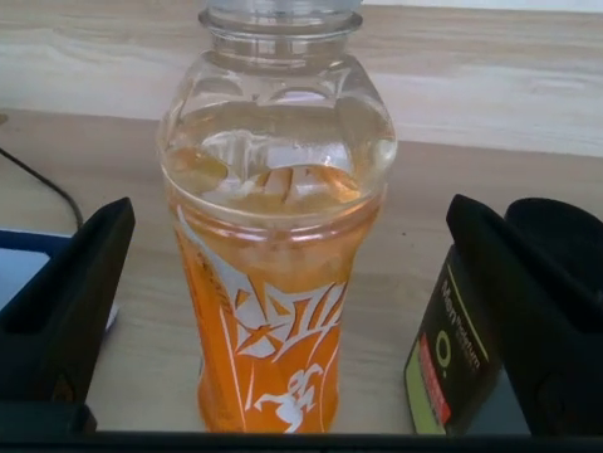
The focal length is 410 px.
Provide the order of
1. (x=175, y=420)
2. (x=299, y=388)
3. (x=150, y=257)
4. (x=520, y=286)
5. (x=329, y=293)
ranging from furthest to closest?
(x=150, y=257)
(x=175, y=420)
(x=299, y=388)
(x=329, y=293)
(x=520, y=286)

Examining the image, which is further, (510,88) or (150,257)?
(510,88)

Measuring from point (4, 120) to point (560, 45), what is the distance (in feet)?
1.965

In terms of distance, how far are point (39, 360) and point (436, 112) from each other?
17.09 inches

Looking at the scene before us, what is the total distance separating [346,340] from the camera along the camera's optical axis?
0.264 m

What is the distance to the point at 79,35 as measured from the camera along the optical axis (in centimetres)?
42.3

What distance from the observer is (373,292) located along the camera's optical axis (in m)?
0.296

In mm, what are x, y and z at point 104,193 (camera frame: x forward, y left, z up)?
(367, 183, 31)

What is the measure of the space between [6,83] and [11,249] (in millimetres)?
378

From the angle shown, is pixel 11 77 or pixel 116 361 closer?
pixel 116 361

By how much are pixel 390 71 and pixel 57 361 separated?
40.3 cm

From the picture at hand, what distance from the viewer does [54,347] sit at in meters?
0.069

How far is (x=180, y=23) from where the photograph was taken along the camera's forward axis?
1.317 feet

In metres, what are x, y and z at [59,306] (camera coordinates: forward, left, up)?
(0.077, 0.048, -0.016)

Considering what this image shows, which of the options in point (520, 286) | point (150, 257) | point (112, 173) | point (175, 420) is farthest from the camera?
point (112, 173)

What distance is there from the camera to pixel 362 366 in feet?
0.820

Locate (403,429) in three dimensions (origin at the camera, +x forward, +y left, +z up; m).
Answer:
(0.222, -0.054, -0.108)

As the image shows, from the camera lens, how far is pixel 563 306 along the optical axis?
8.9 centimetres

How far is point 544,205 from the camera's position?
0.493 ft

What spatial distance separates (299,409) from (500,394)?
0.238 feet

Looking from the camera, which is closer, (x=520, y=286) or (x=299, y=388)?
(x=520, y=286)

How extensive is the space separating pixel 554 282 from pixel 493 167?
370 millimetres

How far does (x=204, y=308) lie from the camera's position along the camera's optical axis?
5.06 inches
